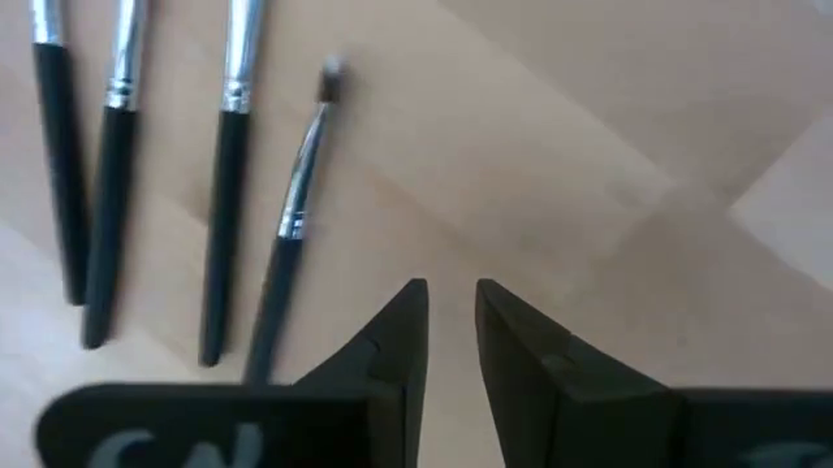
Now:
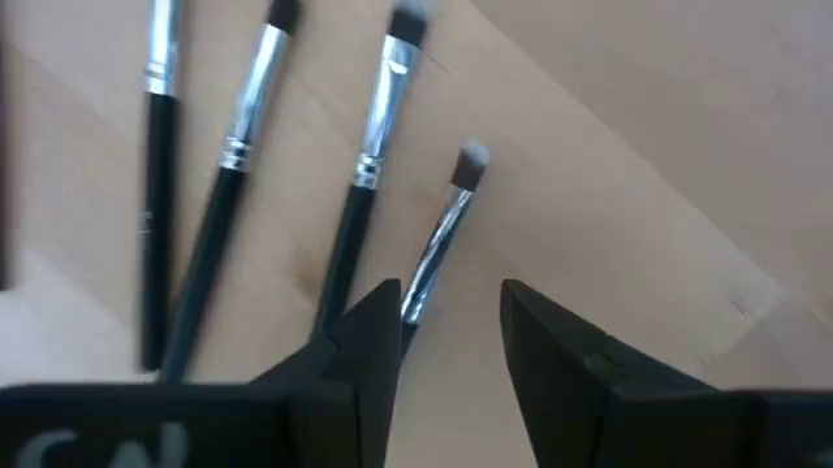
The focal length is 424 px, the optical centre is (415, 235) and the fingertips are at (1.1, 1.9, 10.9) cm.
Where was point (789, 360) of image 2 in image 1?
[679, 246]
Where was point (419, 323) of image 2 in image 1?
[301, 238]
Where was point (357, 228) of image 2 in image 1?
[236, 152]
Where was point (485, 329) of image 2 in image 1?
[377, 246]
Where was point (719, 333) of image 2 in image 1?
[612, 228]
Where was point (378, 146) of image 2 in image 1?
[241, 70]
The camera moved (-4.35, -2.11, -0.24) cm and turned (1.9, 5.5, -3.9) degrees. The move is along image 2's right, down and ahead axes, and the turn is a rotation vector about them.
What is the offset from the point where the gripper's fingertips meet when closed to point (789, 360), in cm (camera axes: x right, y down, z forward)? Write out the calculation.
Same point in image 1: (679, 246)
Lens distortion: small
With the camera's turn undone = (679, 246) rotated by (-1.9, -5.5, 3.9) degrees = (624, 275)
Disparity in x = 624 − 789 = -165 px
Pixels from centre = 624 − 415 = 209 px
Depth = (focal length × move right − pixels from centre × move ahead) ÷ disparity = (424 × (-4.35) − 209 × (-0.24)) ÷ (-165) = (-1844.4 − (-50.16)) ÷ (-165) = -1794.24 ÷ (-165) = 10.9 cm
Right of the camera ≈ 9.8 cm
Down from the camera ≈ 3.2 cm
Offset = (right, down, depth) − fingertips = (9.8, 3.2, 10.9) − (1.1, 1.9, 10.9) = (8.7, 1.3, 0.0) cm
If I closed now, would that point be between the fingertips? no
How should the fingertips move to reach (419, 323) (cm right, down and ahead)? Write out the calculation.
Same point in image 1: (301, 238)
Lens distortion: small
With the camera's turn undone = (301, 238) rotated by (-1.9, -5.5, 3.9) degrees = (256, 243)
Disparity in x = 256 − 419 = -163 px
Pixels from centre = 256 − 415 = -159 px
Depth = (focal length × move right − pixels from centre × move ahead) ÷ disparity = (424 × (-4.35) − (-159) × (-0.24)) ÷ (-163) = (-1844.4 − 38.16) ÷ (-163) = -1882.56 ÷ (-163) = 11.5 cm
Right of the camera = (x − centre x) × depth ÷ focal length = (419 − 415) × 11.5 ÷ 424 = 0.1 cm
Down from the camera = (y − centre y) × depth ÷ focal length = (323 − 235) × 11.5 ÷ 424 = 2.4 cm
Offset = (right, down, depth) − fingertips = (0.1, 2.4, 11.5) − (1.1, 1.9, 10.9) = (-1.0, 0.5, 0.6) cm
If I closed now, would that point be between the fingertips? yes
